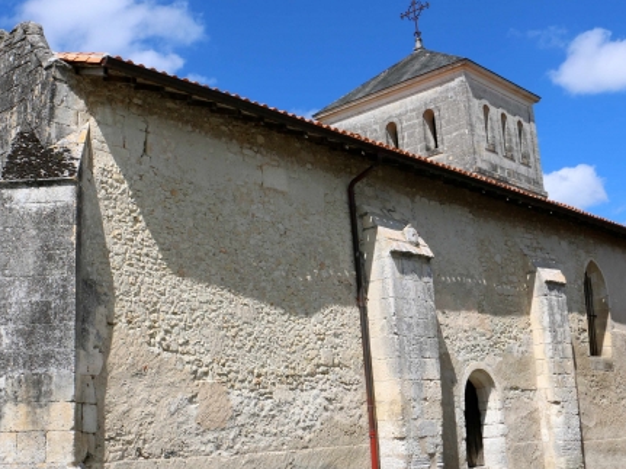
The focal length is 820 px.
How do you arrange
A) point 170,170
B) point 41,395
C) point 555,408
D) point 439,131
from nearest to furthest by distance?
point 41,395, point 170,170, point 555,408, point 439,131

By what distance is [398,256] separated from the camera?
37.4 ft

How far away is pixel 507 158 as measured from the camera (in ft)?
70.4

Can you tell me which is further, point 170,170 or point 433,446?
point 433,446

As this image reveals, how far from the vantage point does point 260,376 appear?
9.60 m

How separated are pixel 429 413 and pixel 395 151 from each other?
3.61m

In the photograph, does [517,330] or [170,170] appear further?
[517,330]

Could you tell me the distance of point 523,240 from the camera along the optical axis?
1495 cm

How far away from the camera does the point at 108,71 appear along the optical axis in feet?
27.3

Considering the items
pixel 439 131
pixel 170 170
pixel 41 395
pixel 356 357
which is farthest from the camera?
pixel 439 131

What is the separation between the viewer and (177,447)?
857 cm

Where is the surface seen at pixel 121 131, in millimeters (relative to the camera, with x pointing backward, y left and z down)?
(-8780, 2082, -1121)

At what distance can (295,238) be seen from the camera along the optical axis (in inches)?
418

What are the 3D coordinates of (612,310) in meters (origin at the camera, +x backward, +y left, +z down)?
(-17.01, -5.91, 1.49)

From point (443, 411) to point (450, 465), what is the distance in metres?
0.74

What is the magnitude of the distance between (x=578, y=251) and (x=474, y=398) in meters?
4.74

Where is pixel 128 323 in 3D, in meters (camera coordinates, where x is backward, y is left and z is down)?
(-8.35, 1.89, 0.91)

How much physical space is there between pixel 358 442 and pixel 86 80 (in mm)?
5680

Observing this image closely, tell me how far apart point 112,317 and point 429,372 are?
15.9 ft

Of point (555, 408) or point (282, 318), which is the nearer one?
point (282, 318)

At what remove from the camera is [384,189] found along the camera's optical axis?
40.6 ft

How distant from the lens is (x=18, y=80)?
29.0 ft

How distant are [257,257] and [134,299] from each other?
6.52 ft
